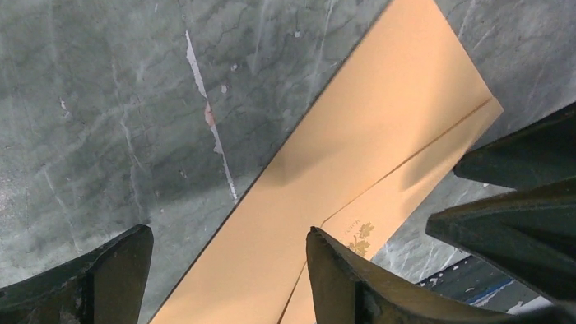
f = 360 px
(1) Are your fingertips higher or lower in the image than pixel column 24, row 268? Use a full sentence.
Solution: In the image, the fingertips appear higher than pixel column 24, row 268.
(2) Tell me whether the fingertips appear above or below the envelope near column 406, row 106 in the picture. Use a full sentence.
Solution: In the picture, the fingertips are below the envelope near column 406, row 106.
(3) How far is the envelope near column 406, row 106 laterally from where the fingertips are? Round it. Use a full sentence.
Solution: Measured left/right from the fingertips, the envelope sits 9 centimetres to the right.
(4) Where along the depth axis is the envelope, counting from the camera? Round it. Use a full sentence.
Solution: From the lens, the envelope is about 18 centimetres away.
